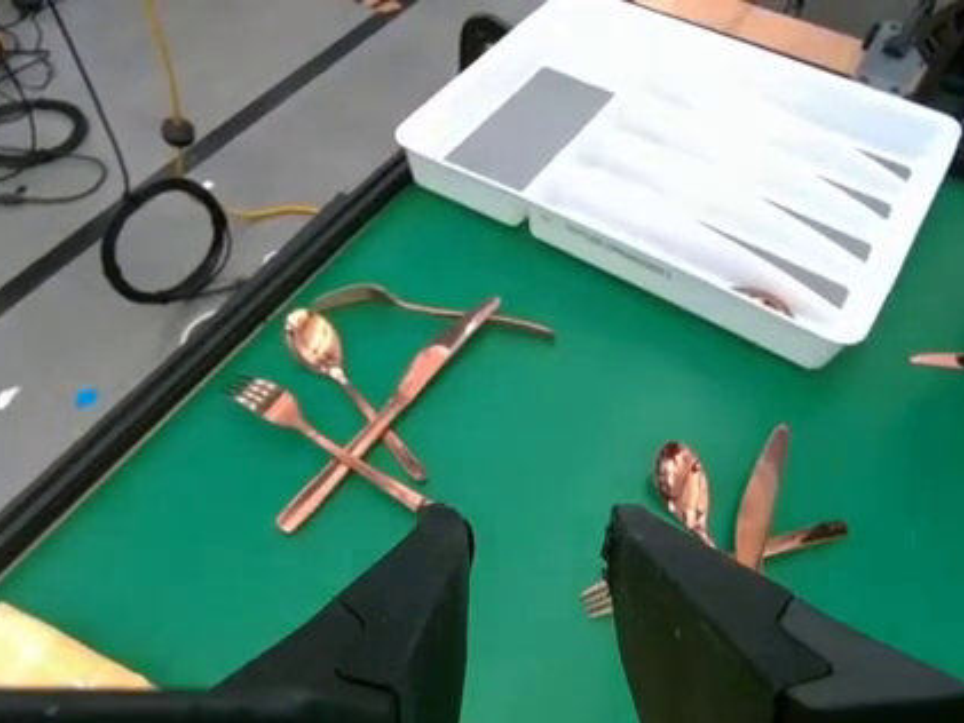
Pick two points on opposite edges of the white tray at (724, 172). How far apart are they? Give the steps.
True span: about 38.9 cm
Edges: (483, 55), (905, 256)
Apparent span = sqrt((905 - 483)^2 + (256 - 55)^2) = 467 px
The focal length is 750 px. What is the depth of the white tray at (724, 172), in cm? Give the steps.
Depth = focal length * true span / apparent span = 750 * 38.9 / 467 = 62.5 cm
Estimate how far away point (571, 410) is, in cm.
51.2
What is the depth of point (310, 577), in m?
0.44
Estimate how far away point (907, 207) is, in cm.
58.2
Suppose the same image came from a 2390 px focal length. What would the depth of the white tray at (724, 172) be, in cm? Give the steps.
Depth = focal length * true span / apparent span = 2390 * 38.9 / 467 = 199.1 cm
